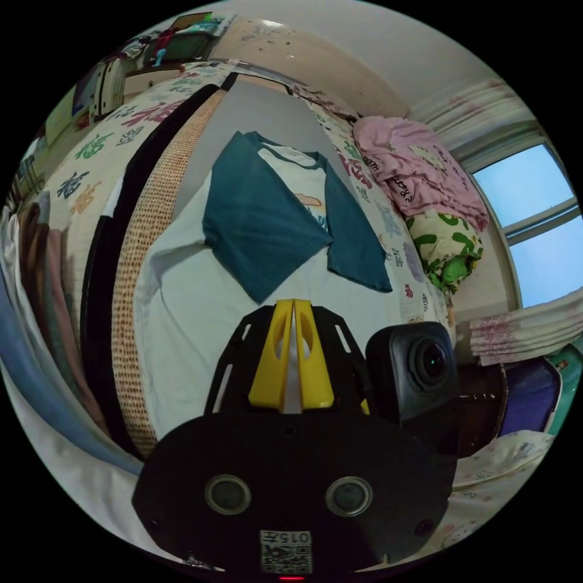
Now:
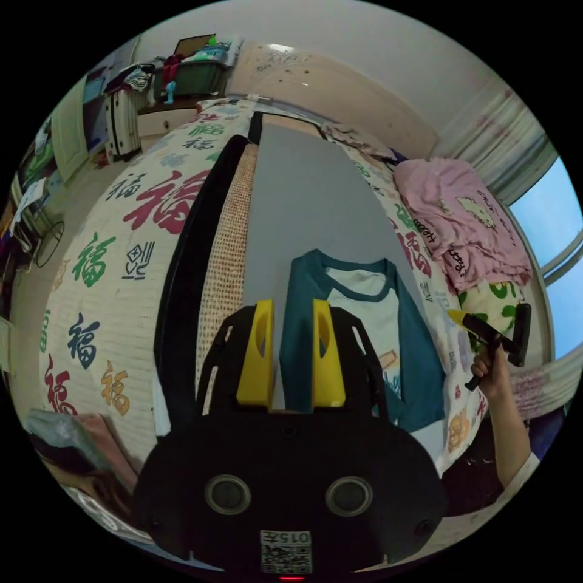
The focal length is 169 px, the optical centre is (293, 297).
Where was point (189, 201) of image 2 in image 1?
[172, 110]
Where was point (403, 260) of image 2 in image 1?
[340, 167]
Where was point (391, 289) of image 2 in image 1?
[320, 168]
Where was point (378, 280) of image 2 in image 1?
[308, 159]
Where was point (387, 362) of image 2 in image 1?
[309, 202]
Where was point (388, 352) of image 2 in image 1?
[312, 197]
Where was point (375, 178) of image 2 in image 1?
[330, 124]
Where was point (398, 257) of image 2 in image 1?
[334, 162]
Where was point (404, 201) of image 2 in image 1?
[356, 144]
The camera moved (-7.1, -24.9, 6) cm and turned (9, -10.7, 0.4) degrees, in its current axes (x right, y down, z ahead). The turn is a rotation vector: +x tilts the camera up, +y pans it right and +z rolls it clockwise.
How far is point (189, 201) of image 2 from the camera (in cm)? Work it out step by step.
In image 1: (172, 110)
Lens distortion: too large to triangulate
Depth ≈ 24.1 cm
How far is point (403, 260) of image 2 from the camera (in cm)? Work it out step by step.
In image 1: (340, 167)
Lens distortion: too large to triangulate
Depth ≈ 39.1 cm
